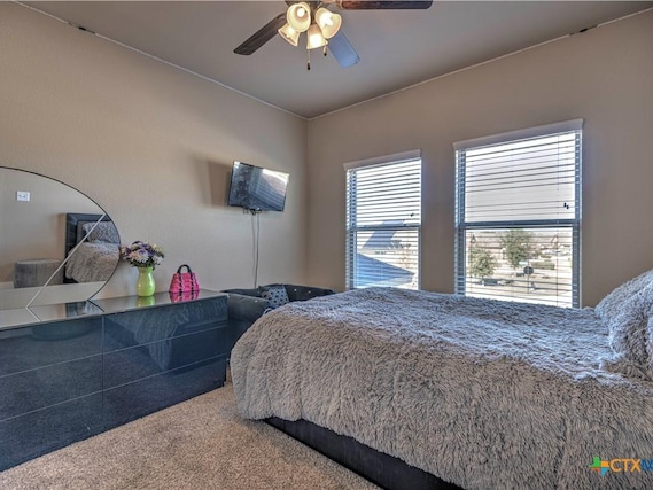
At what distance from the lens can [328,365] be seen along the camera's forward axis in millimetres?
1564

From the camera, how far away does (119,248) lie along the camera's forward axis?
8.29 ft

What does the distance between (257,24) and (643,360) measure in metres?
2.86

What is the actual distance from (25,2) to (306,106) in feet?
8.11

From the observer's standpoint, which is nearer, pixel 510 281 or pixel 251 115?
pixel 510 281

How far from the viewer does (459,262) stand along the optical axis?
10.1ft

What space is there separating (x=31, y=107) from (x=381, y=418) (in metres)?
2.92

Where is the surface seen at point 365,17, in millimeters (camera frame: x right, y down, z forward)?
(274, -1612, 2266)

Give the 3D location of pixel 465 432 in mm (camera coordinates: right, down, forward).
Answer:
(503, 680, 1168)

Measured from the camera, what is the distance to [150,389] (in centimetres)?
215

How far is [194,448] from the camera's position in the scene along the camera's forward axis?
175 cm

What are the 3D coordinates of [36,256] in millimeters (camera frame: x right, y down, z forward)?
(-2019, 80, 2171)

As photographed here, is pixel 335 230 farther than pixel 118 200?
Yes

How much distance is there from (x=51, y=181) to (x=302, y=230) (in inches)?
101

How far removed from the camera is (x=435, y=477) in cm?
128

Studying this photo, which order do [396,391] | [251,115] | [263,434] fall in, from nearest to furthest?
[396,391], [263,434], [251,115]

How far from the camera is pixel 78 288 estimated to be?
2345 mm

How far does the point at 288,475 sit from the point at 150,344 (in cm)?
128

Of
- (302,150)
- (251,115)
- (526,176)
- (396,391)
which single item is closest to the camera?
(396,391)

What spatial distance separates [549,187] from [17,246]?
156 inches

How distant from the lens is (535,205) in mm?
2717

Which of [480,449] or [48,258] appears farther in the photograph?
[48,258]

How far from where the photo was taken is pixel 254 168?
133 inches
